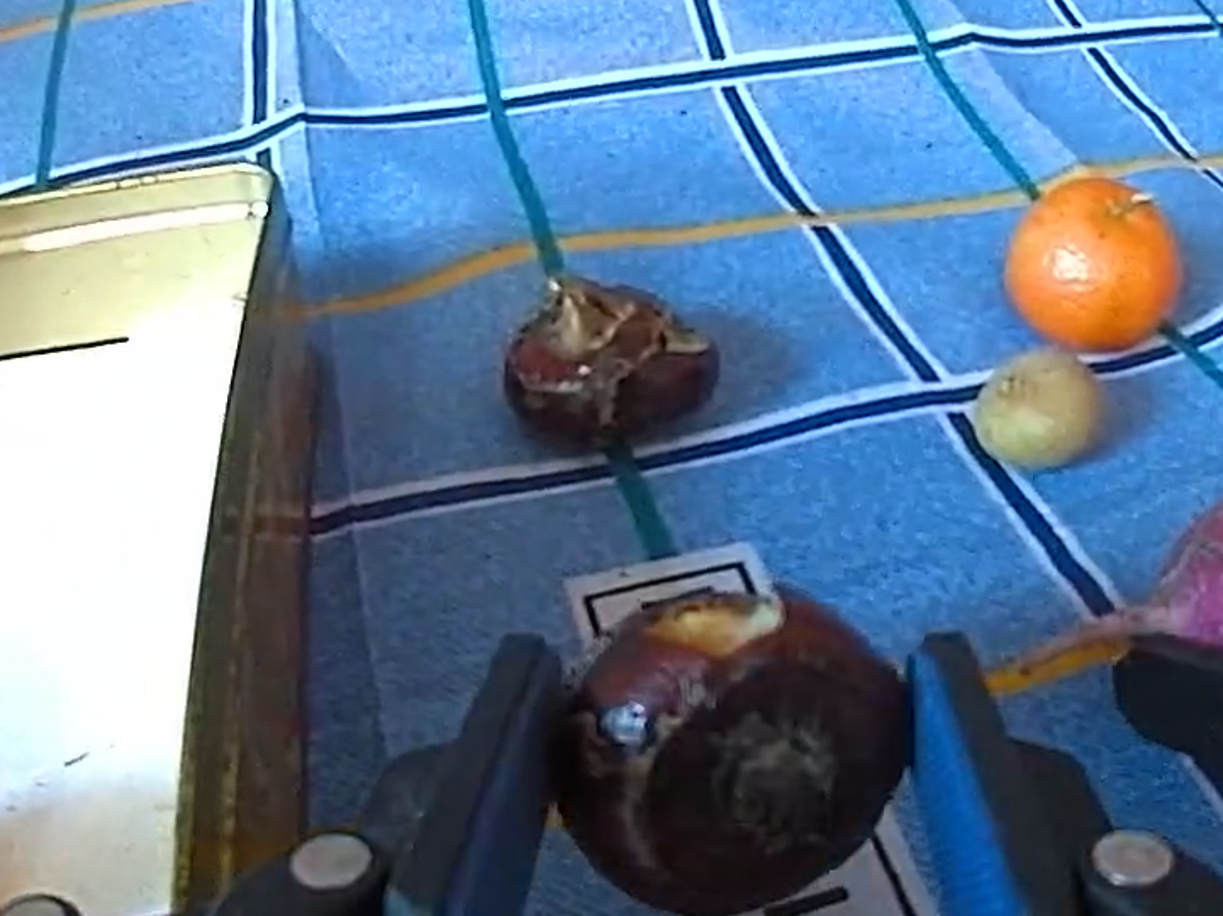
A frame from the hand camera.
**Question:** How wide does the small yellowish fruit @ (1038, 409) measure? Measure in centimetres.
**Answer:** 2.8 centimeters, roughly.

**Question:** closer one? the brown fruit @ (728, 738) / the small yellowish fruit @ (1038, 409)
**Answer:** It looks like the brown fruit is nearer.

